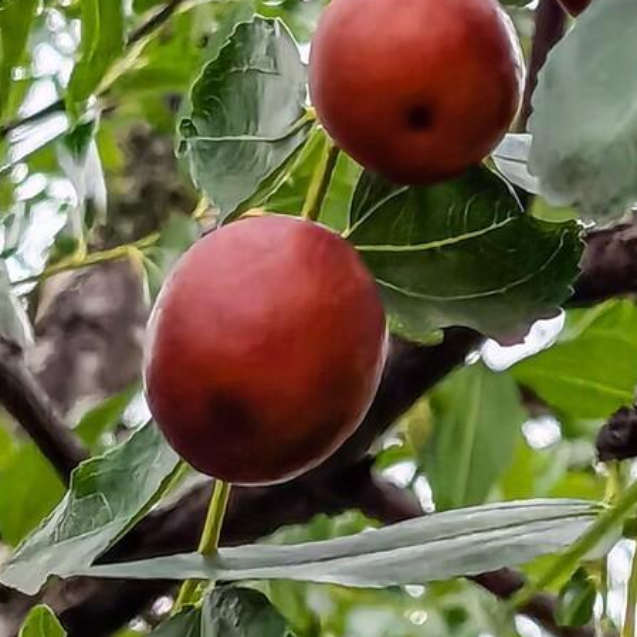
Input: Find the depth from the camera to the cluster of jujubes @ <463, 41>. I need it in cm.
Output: Roughly 29.6 cm.
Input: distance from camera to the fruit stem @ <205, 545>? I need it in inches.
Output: It's roughly 12.4 in from the lens.
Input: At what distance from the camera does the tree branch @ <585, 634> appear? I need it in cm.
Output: Close to 51.8 cm.
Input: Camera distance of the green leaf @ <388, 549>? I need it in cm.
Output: 30.2 cm from the camera.
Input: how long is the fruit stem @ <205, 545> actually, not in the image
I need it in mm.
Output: Looks like 18 mm.
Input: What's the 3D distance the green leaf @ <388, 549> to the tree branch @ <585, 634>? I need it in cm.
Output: My estimate is 22.7 cm.
